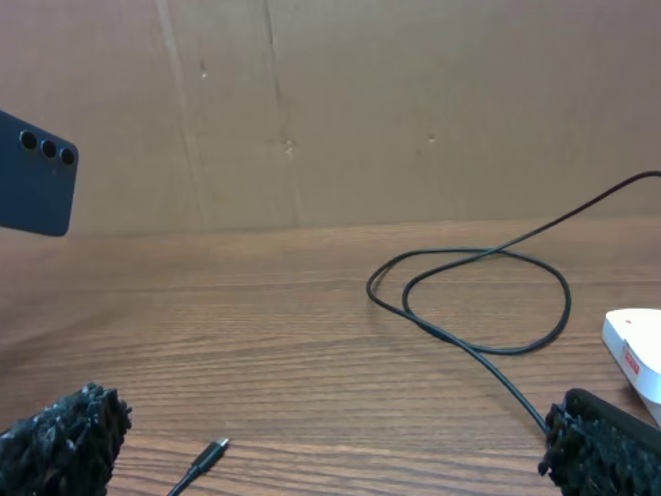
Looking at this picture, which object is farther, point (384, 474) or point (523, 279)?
point (523, 279)

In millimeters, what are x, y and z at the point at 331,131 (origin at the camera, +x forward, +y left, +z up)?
(589, -2, 153)

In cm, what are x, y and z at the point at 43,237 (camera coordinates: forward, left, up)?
(74.4, 47.2, 1.7)

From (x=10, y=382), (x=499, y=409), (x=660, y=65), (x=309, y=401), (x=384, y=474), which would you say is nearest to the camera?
(x=384, y=474)

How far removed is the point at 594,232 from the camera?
528 millimetres

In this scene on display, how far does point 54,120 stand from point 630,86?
2.497ft

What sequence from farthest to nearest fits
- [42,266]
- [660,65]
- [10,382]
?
[42,266] > [660,65] > [10,382]

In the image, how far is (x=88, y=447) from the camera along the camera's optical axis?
0.085 meters

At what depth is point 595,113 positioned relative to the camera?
0.523 meters

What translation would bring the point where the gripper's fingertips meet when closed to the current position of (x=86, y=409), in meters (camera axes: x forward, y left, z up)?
(-0.011, 0.048, 0.004)

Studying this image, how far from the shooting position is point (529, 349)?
0.359 m

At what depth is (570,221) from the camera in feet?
1.847

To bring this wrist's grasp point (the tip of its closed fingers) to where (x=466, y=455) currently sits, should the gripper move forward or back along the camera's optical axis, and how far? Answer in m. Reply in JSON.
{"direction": "forward", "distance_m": 0.189}

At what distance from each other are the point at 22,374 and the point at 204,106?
0.376 meters

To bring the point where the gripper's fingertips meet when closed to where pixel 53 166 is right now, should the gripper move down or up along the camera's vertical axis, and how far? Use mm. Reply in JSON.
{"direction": "up", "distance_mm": 95}

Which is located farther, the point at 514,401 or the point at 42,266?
the point at 42,266

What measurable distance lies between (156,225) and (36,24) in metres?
0.305

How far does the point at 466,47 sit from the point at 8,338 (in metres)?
0.601

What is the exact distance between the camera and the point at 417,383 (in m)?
0.345

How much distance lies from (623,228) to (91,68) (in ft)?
2.355

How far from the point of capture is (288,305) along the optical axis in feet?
1.542

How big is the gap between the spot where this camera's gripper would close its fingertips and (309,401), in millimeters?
263

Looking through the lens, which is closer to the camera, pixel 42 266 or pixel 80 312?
pixel 80 312

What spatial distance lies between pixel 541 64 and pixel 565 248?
0.713 ft

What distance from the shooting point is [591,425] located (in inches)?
3.23

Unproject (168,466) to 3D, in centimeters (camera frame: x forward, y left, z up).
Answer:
(30.7, 11.0, -14.9)

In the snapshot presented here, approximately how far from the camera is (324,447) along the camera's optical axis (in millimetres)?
305
